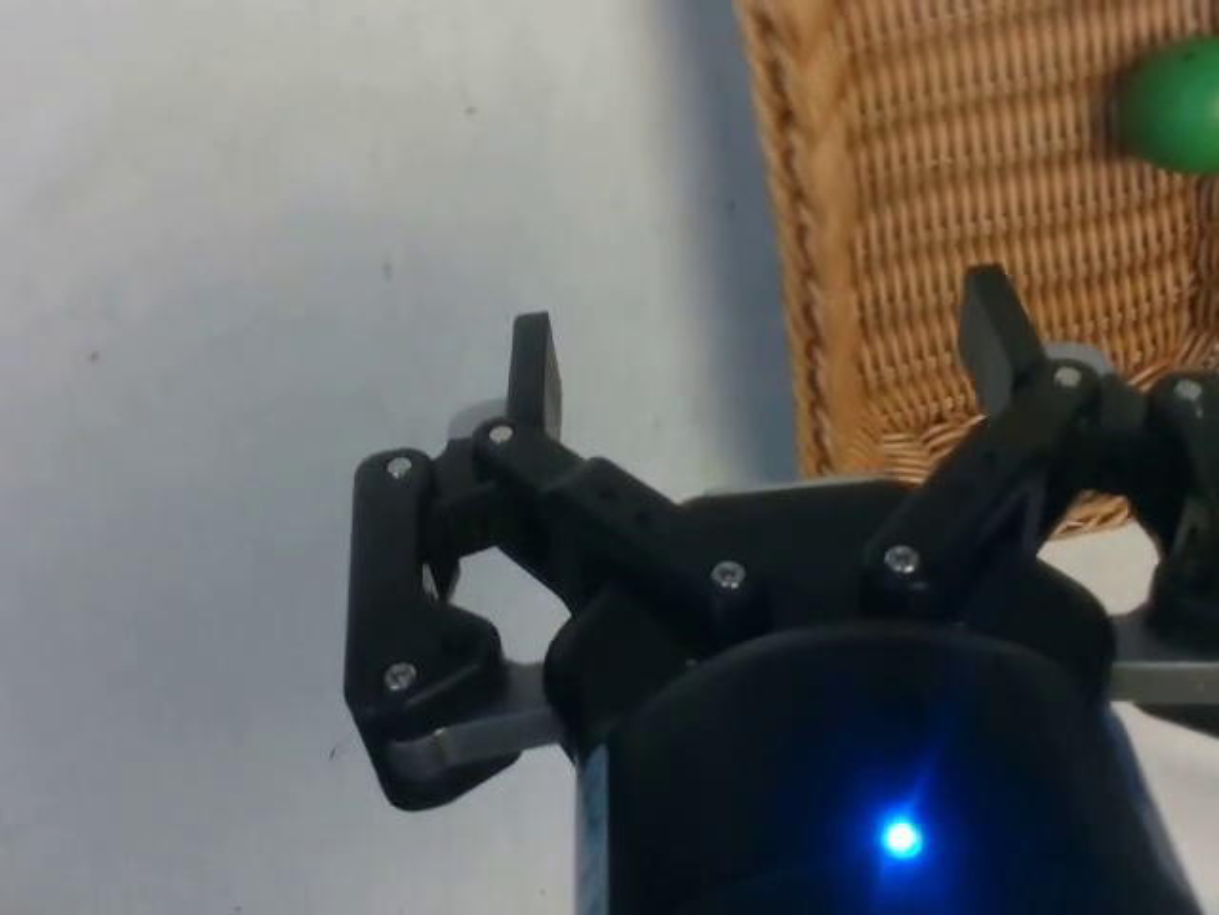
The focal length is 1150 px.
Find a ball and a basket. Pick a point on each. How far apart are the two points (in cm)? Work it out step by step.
Ball: pixel (1172, 105), depth ≈ 35.5 cm
Basket: pixel (896, 229), depth ≈ 41.4 cm
Difference in the image plane ≈ 7.3 cm
Depth difference = 41.4 − 35.5 = 5.9 cm
Straight-line distance = √(difference in the image plane² + depth difference²) = √(7.3² + 5.9²) = 9.4 cm
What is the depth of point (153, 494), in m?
0.463
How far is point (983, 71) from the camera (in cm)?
38.5
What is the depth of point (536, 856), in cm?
60.2
